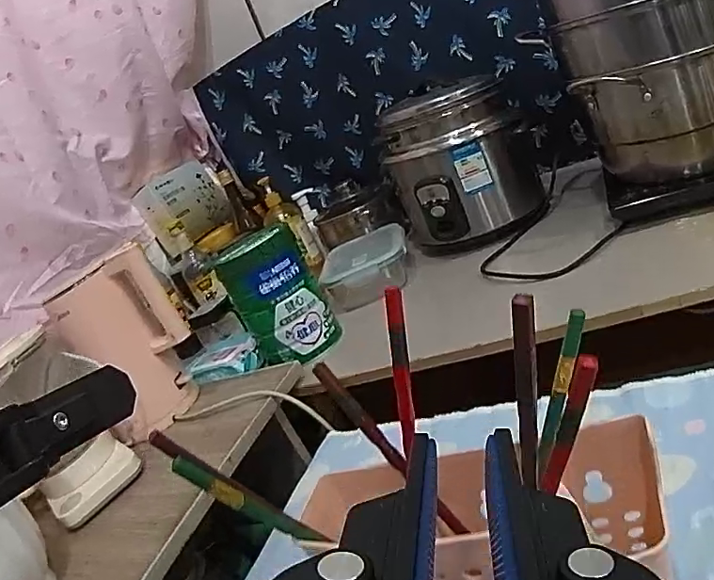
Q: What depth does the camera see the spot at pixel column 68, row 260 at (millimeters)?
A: 941 mm.
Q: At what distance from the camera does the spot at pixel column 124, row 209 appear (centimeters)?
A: 115.0 cm.
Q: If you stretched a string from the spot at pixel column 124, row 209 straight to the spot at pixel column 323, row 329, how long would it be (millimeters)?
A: 587 mm.
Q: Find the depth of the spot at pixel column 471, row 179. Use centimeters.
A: 88.6 cm.
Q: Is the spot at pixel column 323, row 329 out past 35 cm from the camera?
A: Yep.
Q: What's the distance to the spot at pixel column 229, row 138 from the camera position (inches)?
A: 53.1 in.
